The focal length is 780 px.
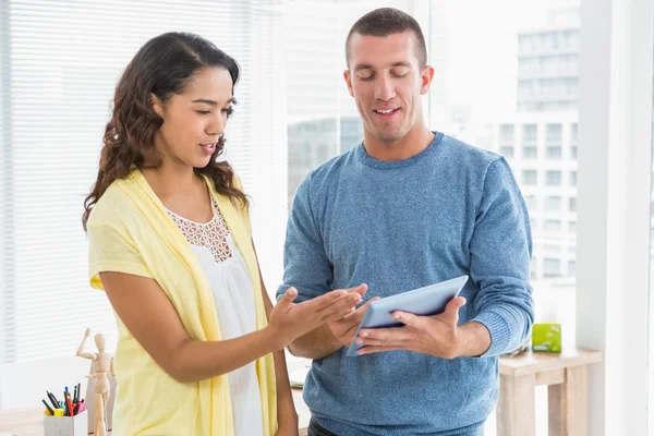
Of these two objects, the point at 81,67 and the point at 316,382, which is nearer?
the point at 316,382

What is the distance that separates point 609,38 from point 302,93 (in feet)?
4.75

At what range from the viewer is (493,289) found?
1589 millimetres

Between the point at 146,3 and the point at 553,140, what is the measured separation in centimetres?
167

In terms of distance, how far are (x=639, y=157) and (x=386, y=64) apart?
4.03 feet

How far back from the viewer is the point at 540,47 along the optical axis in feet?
9.46

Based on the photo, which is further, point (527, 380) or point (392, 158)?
point (527, 380)

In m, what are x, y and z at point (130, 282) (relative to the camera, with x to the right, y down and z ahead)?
(-0.36, 0.12, 1.42)

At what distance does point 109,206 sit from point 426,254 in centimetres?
64

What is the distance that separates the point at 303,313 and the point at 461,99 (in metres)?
2.18

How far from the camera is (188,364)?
4.65 ft

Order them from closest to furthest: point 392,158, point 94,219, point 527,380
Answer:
point 94,219 → point 392,158 → point 527,380

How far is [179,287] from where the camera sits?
1443mm

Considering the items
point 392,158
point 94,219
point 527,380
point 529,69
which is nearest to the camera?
point 94,219

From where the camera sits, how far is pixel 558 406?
2568 millimetres

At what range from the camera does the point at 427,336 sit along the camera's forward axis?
1.40 m

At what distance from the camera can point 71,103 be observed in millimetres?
2994

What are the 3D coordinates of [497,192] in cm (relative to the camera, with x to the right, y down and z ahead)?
(36, -5, 163)

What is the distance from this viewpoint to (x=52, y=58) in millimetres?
2957

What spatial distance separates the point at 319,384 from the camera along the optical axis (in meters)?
1.74

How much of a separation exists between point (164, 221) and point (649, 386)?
71.1 inches

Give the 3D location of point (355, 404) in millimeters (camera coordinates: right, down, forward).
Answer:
(61, 394, 1646)

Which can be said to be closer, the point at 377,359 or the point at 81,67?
the point at 377,359
